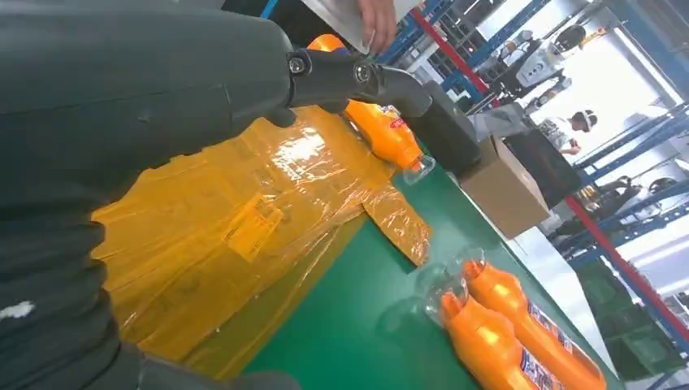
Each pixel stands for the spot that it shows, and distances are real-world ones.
[INFO] Euclidean distance the spot at pixel 621,327 to the spot at pixel 424,163: 8.2 ft
[INFO] the spot at pixel 553,49 / the spot at pixel 647,370 distance: 7.7 ft
[INFO] the spot at pixel 543,361 observed depth: 1.7 ft
[INFO] sensor-to-spot at pixel 424,163 distance: 2.0 ft
[INFO] Euclidean the spot at pixel 543,361–the spot at pixel 652,337: 8.0 ft
